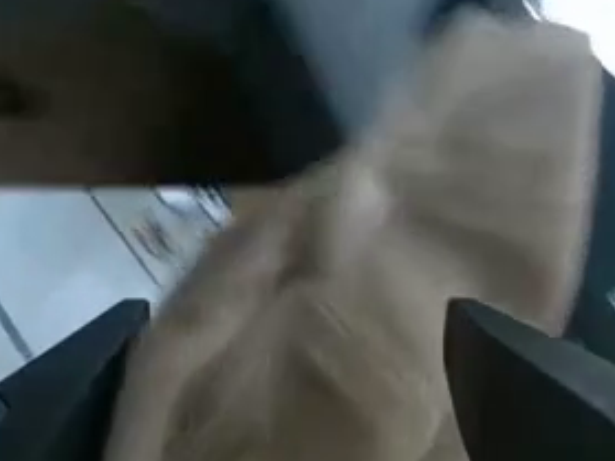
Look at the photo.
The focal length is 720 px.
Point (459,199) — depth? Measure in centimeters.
Approximately 12.7 centimeters.
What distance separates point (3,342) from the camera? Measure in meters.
Approximately 2.423 meters.
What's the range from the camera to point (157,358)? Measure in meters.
Approximately 0.093 meters.
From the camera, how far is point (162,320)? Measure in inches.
Approximately 3.8 inches.
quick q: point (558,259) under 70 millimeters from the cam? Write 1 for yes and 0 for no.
0
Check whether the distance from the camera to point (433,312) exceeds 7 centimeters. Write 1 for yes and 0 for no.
1
